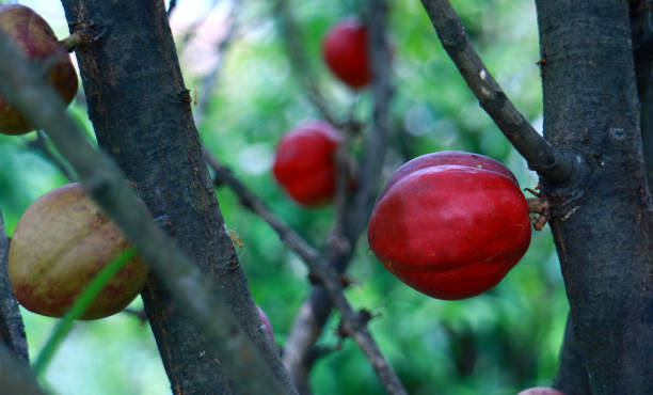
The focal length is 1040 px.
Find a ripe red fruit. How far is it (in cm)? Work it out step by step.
Pixel: (449, 224)
Opposite edges: (368, 235), (526, 214)
Span in the image = √((526 − 368)² + (235 − 214)²) = 159 px
Physical span ≈ 5.4 cm
Distance = focal length × physical span ÷ span in the image = 1040 × 5.4 ÷ 159 = 35.3 cm
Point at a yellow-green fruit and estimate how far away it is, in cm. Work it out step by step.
Pixel: (69, 256)
Opposite edges: (22, 216), (126, 304)
Span in the image = √((126 − 22)² + (304 − 216)²) = 136 px
Physical span ≈ 4.2 cm
Distance = focal length × physical span ÷ span in the image = 1040 × 4.2 ÷ 136 = 32.1 cm
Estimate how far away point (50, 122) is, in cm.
22.5
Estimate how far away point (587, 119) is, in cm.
35.5
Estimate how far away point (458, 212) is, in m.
0.347
